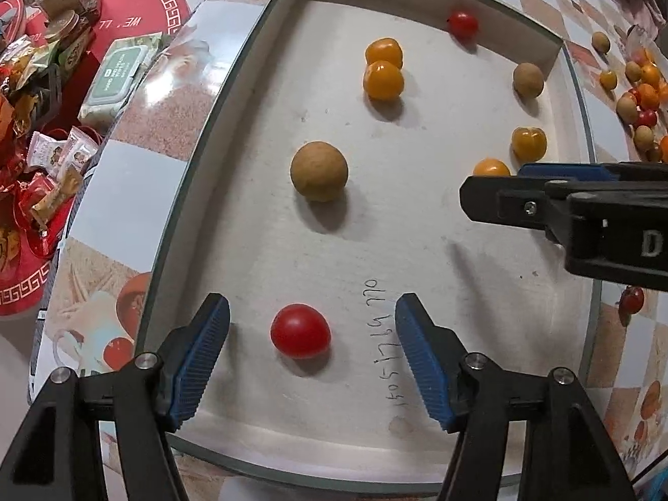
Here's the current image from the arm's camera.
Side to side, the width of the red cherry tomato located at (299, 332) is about 24 mm.
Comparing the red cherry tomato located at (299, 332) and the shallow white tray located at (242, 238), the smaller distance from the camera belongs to the red cherry tomato.
